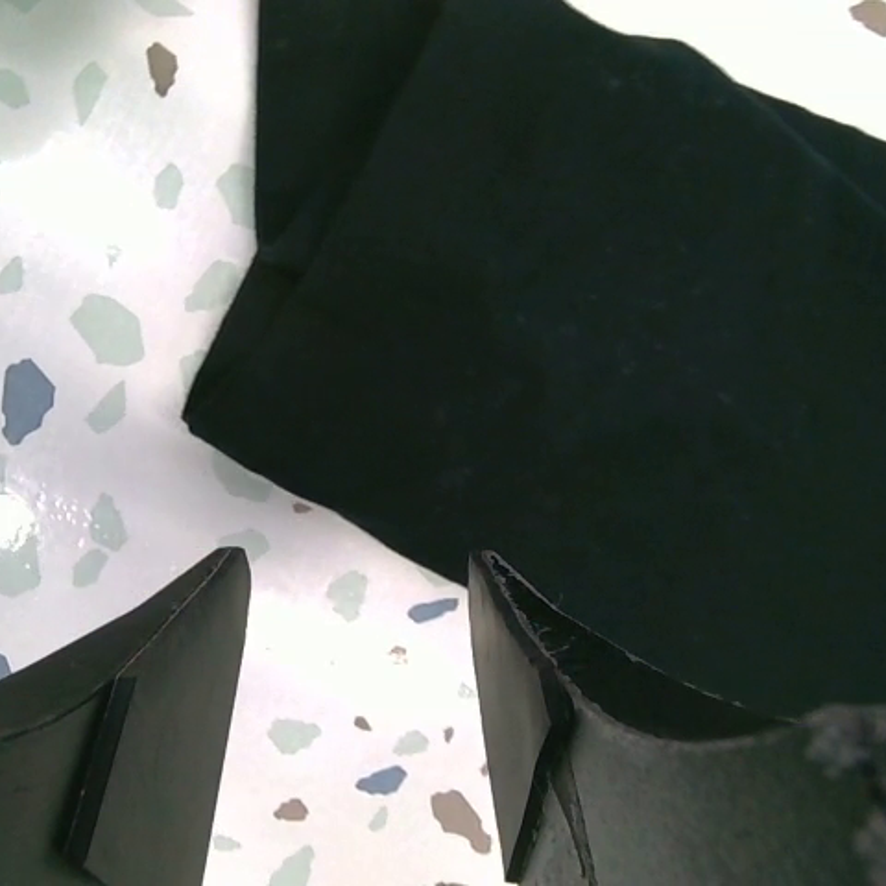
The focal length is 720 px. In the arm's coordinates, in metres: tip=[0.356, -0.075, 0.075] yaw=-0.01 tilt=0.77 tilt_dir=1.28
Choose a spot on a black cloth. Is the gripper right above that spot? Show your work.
Black cloth: at (608, 318)
Spot straight below the gripper: (308, 511)
Gap right in the picture ≈ 0.093 m
Gap up in the picture ≈ 0.057 m
Picture right, in the arm's axes = (cos(yaw), sin(yaw)) = (cos(-0.01), sin(-0.01)) = (1.000, -0.010)
Picture up, in the arm's axes = (-sin(yaw), cos(yaw)) = (0.010, 1.000)
Move = gap right * picture right + gap up * picture up = 0.093 * (1.000, -0.010) + 0.057 * (0.010, 1.000) = (0.094, 0.056) m
Target = tip + move = (0.356, -0.075) + (0.094, 0.056) = (0.450, -0.019) m
Distance to move = sqrt(0.094^2 + 0.056^2) = 0.109 m
Lined up (within 0.02 m)? 0.109 >= 0.02, so no
